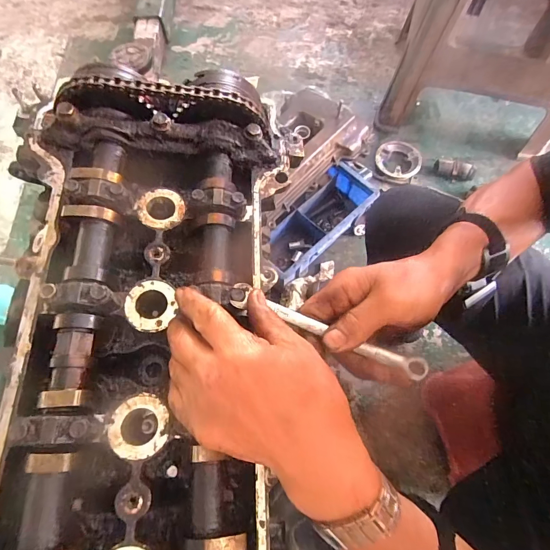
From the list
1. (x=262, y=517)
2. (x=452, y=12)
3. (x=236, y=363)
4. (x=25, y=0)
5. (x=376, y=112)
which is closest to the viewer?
(x=236, y=363)

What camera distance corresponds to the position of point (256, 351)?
0.203 m

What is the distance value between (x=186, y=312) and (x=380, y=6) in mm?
1427

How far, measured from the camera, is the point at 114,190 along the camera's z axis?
0.283 meters

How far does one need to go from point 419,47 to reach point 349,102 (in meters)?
0.250

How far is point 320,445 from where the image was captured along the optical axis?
0.200 meters

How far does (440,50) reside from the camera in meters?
0.822

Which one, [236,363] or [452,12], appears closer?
[236,363]

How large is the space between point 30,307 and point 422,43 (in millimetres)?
949

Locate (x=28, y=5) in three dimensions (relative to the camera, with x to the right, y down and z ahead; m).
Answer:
(-0.913, -0.997, 1.318)

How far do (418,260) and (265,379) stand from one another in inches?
6.13

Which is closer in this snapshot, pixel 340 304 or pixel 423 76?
pixel 340 304

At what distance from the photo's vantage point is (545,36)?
1059mm

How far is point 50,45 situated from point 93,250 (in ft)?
4.383

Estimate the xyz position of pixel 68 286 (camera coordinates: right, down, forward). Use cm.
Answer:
(-15.6, 0.9, 26.8)

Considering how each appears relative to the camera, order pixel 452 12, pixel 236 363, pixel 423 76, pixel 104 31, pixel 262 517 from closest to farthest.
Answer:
pixel 236 363
pixel 262 517
pixel 452 12
pixel 423 76
pixel 104 31

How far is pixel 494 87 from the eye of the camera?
82.9cm

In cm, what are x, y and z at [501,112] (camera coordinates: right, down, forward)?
(65.7, -47.1, 103.2)

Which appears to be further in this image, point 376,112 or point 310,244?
point 376,112

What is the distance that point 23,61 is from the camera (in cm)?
118.4

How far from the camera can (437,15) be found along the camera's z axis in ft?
2.523

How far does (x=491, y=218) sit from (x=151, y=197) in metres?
0.310

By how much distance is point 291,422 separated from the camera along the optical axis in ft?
0.652
